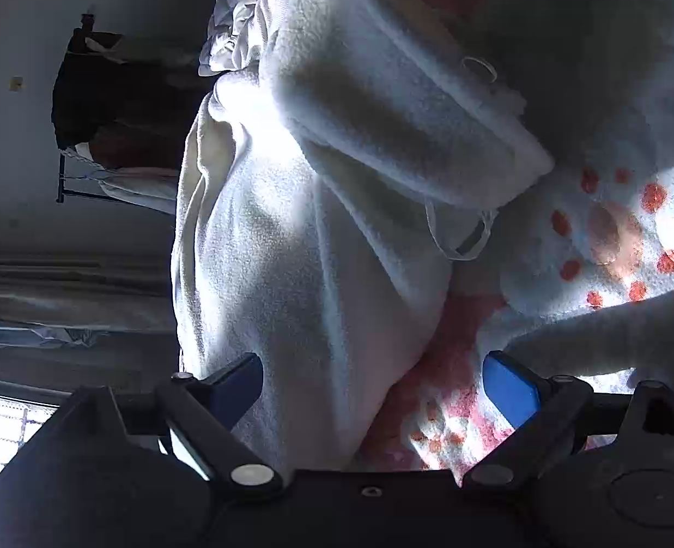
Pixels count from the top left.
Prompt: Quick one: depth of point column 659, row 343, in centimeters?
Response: It's about 8.9 centimeters away.

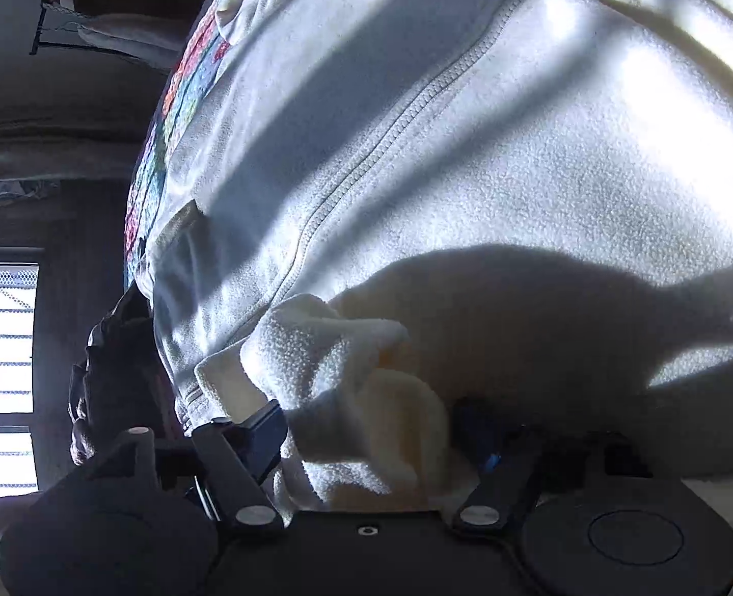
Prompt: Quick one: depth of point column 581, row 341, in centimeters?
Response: It's about 10.3 centimeters away.

